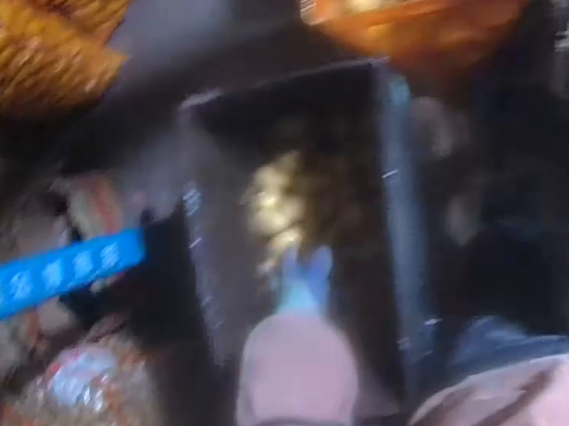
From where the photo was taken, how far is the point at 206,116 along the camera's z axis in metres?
1.182

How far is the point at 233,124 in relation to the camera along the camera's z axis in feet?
3.790

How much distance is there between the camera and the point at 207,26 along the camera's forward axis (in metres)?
1.142

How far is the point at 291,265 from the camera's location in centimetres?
62.5
